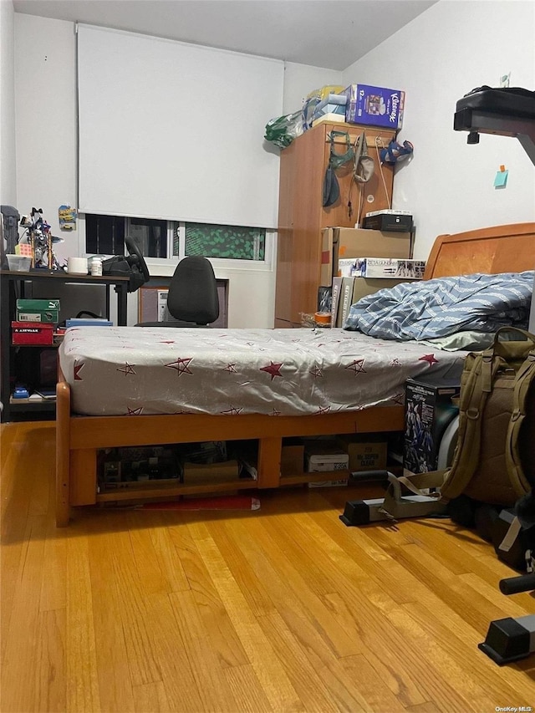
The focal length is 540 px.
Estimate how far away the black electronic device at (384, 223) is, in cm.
365.0
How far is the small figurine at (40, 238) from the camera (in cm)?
328.7
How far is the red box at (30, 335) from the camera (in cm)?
306.6
